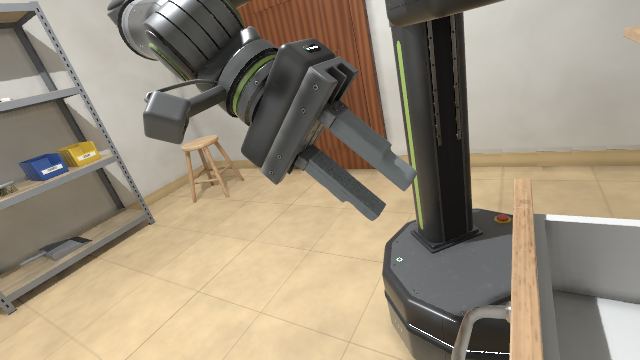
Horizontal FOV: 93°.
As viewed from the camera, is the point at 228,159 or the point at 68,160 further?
the point at 228,159

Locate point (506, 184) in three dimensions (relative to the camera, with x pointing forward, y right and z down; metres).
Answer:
(1.650, 1.004, 0.024)

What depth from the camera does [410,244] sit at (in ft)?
3.263

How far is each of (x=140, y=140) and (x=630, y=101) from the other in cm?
321.6

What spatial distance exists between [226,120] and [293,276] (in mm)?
1884

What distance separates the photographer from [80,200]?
226.6 centimetres

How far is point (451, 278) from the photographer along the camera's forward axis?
83.0cm

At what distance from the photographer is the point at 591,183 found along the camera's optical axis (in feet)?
4.862

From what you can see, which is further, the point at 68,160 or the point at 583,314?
the point at 68,160

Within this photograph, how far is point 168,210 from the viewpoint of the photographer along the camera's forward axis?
2479 millimetres

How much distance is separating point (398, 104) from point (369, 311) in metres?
1.329

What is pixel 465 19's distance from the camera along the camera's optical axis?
1.593 meters

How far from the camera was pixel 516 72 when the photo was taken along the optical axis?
1.591m

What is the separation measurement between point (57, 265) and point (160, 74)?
5.699 feet

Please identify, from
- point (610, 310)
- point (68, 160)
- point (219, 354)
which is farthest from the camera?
point (68, 160)

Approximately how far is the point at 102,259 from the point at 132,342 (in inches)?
38.50

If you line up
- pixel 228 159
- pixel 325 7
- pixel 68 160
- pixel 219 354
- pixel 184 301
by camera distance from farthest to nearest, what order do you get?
1. pixel 228 159
2. pixel 68 160
3. pixel 325 7
4. pixel 184 301
5. pixel 219 354

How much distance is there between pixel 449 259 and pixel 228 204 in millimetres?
1763

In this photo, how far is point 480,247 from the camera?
2.978ft

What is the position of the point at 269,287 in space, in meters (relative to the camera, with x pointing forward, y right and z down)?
(1.361, -0.224, 0.478)

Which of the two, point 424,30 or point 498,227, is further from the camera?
point 498,227

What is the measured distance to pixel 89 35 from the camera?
2.299 meters

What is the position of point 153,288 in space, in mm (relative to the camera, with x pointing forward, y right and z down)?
(1563, -849, 553)
